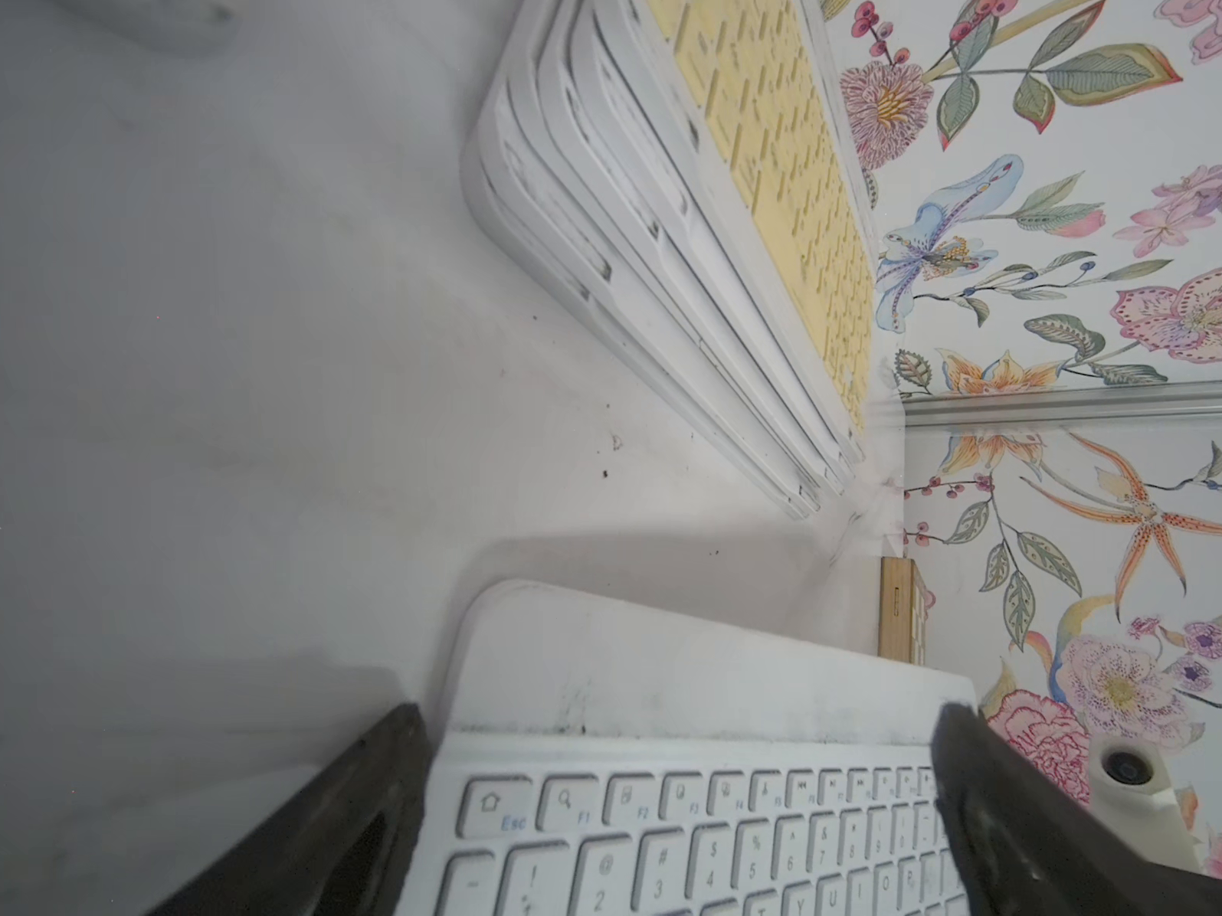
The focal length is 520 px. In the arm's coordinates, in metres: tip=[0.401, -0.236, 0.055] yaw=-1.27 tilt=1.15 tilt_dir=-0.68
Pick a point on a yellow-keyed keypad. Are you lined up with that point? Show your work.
Yellow-keyed keypad: pixel (733, 40)
Where the gripper would land, going straight down: (558, 702)
Offset right in the image ≈ 0.041 m
Offset up in the image ≈ 0.160 m
Image right, in the arm's axes = (cos(yaw), sin(yaw)) = (cos(-1.27), sin(-1.27)) = (0.296, -0.955)
Image up, in the arm's axes = (-sin(yaw), cos(yaw)) = (0.955, 0.296)
Move = offset right × image right + offset up × image up = 0.041 × (0.296, -0.955) + 0.160 × (0.955, 0.296) = (0.165, 0.008) m
Target = tip + move = (0.401, -0.236) + (0.165, 0.008) = (0.566, -0.228) m
Distance to move = √(0.165² + 0.008²) = 0.165 m
Lined up (within 0.02 m)? 0.165 ≥ 0.02, so no
